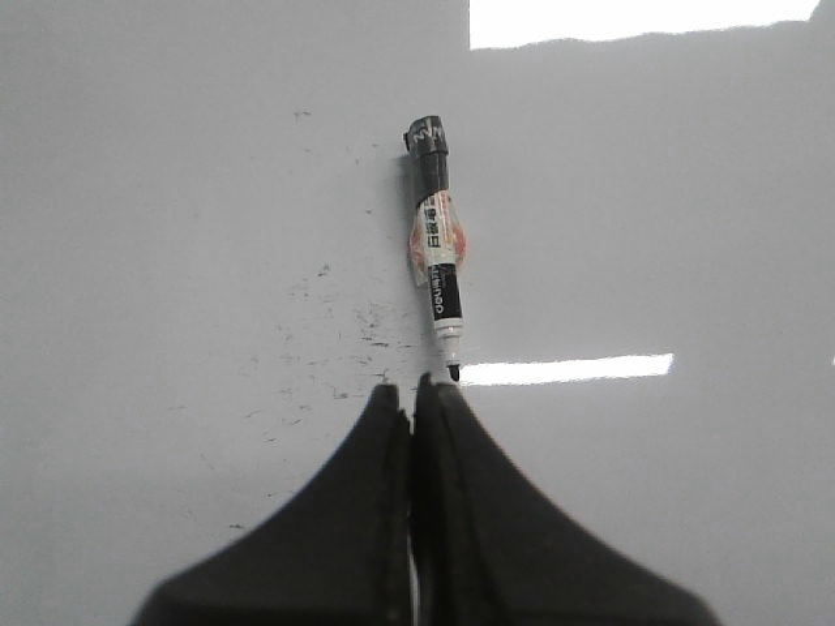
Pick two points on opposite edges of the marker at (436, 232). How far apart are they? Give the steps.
Actual span ≈ 12.1 cm
Edge pixels: (431, 116), (442, 351)
Span in pixels = √((442 − 431)² + (351 − 116)²) = 235 px
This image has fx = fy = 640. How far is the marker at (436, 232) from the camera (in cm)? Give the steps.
Distance from the camera = focal length × actual span / span in pixels = 640 × 12.1 / 235 = 33.0 cm
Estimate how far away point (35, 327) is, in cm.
34.2
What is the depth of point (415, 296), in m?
0.343
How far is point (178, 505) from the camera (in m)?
0.321
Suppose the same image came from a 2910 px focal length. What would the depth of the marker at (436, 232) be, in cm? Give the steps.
Distance from the camera = focal length × actual span / span in pixels = 2910 × 12.1 / 235 = 149.8 cm
